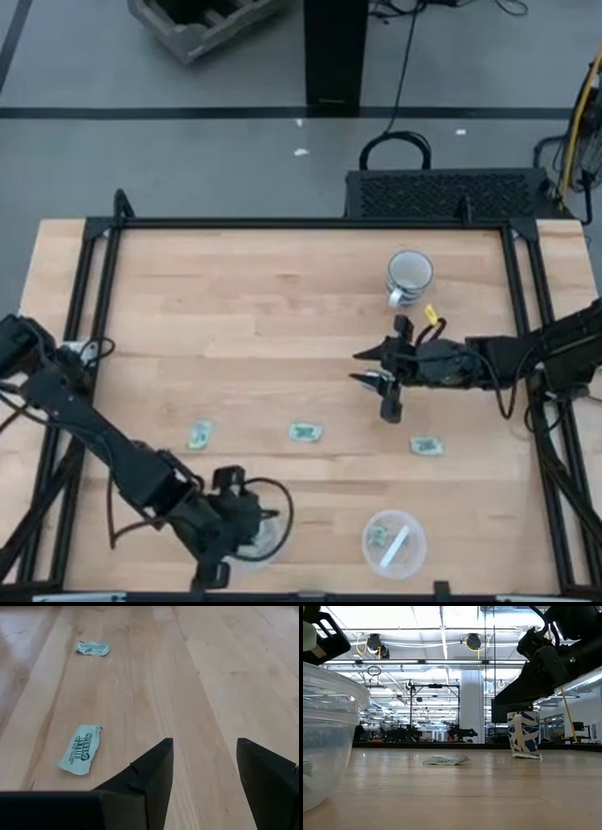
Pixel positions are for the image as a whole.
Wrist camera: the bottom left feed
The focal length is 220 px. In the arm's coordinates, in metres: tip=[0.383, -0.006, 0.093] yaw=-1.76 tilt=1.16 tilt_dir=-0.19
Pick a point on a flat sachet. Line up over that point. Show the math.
Flat sachet: pixel (82, 749)
Going straight down, the gripper lands at: (196, 822)
Error right in the picture ~ -0.113 m
Error up in the picture ~ 0.066 m
Picture right, in the arm's axes = (cos(yaw), sin(yaw)) = (cos(-1.76), sin(-1.76)) = (-0.188, -0.982)
Picture up, in the arm's axes = (-sin(yaw), cos(yaw)) = (0.982, -0.188)
Move = error right * picture right + error up * picture up = -0.113 * (-0.188, -0.982) + 0.066 * (0.982, -0.188) = (0.086, 0.099) m
Goal = tip + move = (0.383, -0.006) + (0.086, 0.099) = (0.469, 0.093) m
Distance to move = sqrt(0.086**2 + 0.099**2) = 0.131 m
Already lined up (within 0.02 m)? 0.131 >= 0.02, so no
